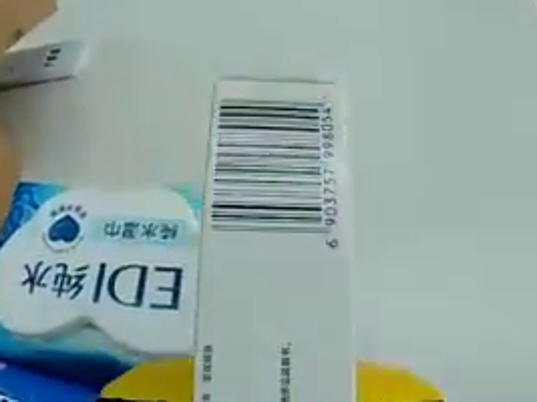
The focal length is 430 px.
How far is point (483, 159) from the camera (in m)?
0.318
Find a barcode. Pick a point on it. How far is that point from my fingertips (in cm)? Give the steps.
Where the fingertips would meet: pixel (280, 344), depth ~ 12.8 cm
Barcode: pixel (268, 155), depth ~ 8.8 cm
Ahead = object depth - fingertip depth = 8.8 - 12.8 = -4.0 cm
Right of the fingertips ~ -0.6 cm
Down from the fingertips ~ -5.9 cm
Total distance = sqrt(ahead**2 + right**2 + down**2) = sqrt((-4.0)**2 + (-0.6)**2 + (-5.9)**2) = 7.2 cm
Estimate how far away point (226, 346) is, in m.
0.072
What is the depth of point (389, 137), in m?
0.347
